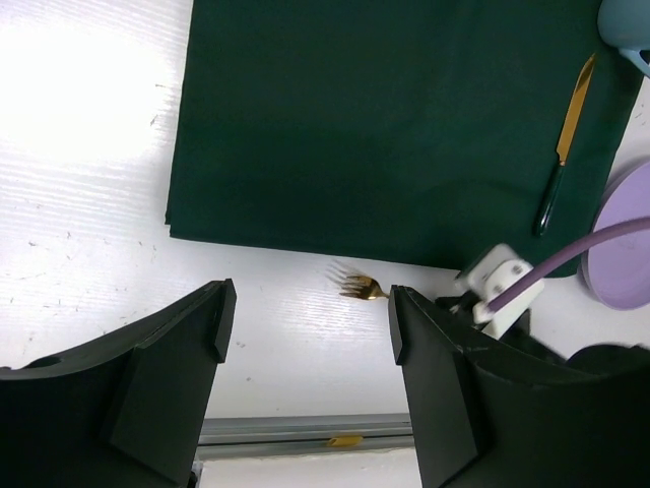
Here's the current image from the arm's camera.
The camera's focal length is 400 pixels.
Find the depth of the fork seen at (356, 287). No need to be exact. 406 millimeters.
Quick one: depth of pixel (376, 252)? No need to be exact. 385 millimeters.
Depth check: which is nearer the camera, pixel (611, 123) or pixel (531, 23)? Pixel (531, 23).
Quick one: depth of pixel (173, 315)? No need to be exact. 107 millimeters.
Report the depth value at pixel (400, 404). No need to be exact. 471 millimeters.
